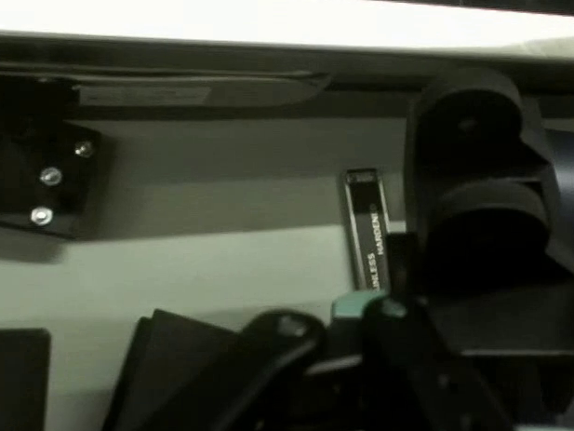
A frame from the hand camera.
How far into the scene is the spot at pixel 360,397, counting from the camera? Answer in mm. A rough figure will do. Return JSON.
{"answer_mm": 120}

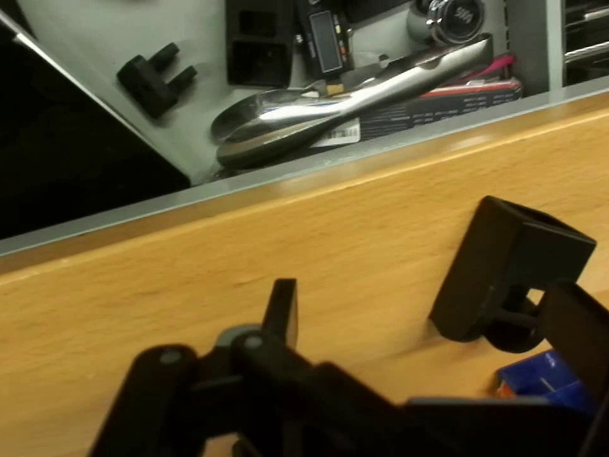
How far into the scene is the spot at pixel 127,250, counting from the camera? Answer in mm. A rough figure will do. Return JSON.
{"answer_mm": 241}

